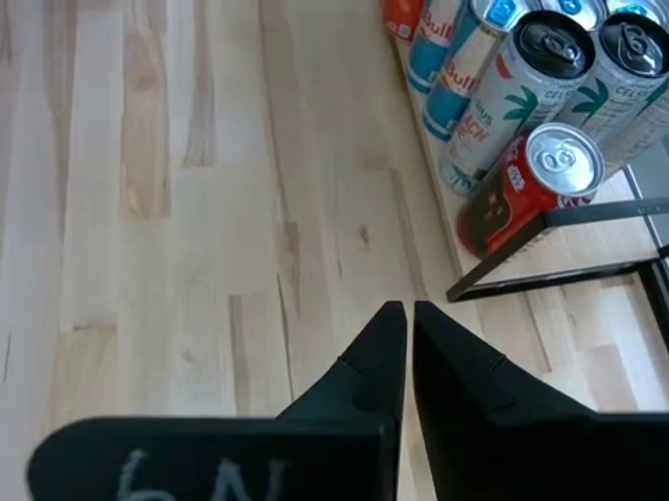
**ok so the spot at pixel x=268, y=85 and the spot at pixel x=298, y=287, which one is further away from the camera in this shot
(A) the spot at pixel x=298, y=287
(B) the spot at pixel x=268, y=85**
(B) the spot at pixel x=268, y=85

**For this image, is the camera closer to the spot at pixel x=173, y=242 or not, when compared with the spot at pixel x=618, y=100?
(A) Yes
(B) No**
(B) No

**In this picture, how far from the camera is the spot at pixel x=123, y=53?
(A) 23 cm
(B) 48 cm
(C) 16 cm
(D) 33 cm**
(B) 48 cm

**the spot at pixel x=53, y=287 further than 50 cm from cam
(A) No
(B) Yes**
(A) No

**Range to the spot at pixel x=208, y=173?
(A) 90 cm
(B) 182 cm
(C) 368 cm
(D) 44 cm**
(D) 44 cm

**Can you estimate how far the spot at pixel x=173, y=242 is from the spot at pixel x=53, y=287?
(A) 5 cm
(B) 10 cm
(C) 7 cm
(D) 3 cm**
(B) 10 cm

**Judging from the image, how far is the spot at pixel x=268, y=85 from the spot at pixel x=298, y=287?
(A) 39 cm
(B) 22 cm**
(B) 22 cm

